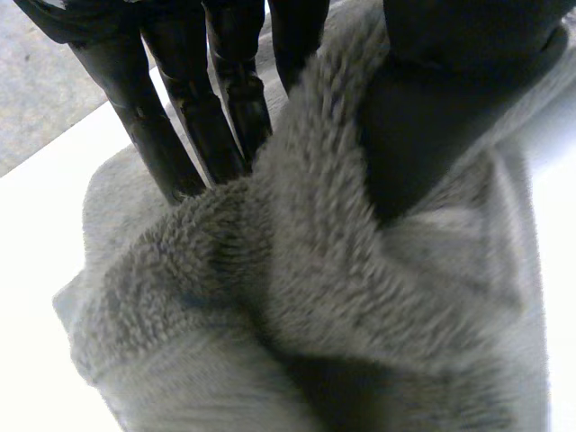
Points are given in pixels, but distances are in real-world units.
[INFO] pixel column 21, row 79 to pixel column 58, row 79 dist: 0.043 meters.
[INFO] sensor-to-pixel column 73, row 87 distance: 0.520 meters.
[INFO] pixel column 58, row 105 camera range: 0.518 meters.
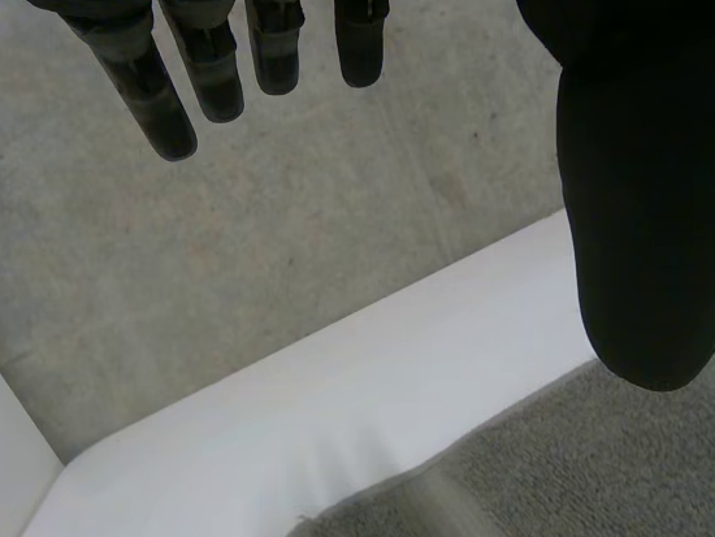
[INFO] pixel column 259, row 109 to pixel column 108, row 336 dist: 0.334 meters.
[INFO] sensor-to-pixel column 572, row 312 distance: 0.426 meters.
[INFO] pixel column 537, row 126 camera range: 0.732 meters.
